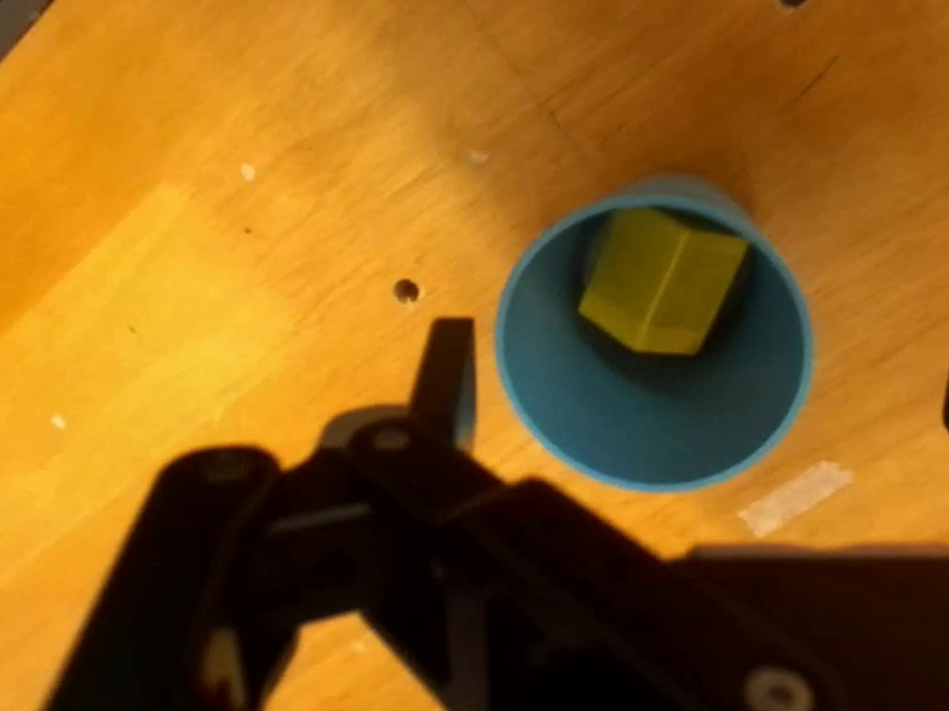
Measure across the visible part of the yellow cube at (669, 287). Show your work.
Actual span ≈ 3.7 cm
Edges: (596, 261), (722, 306)
Apparent span = √((722 − 596)² + (306 − 261)²) = 134 px
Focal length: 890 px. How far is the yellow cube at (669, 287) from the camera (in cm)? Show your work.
Depth = focal length × actual span ÷ apparent span = 890 × 3.7 ÷ 134 = 24.6 cm
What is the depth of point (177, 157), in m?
0.308
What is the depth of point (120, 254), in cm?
32.4
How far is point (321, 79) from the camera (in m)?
0.291
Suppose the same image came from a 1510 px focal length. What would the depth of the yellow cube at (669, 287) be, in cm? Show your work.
Depth = focal length × actual span ÷ apparent span = 1510 × 3.7 ÷ 134 = 41.7 cm
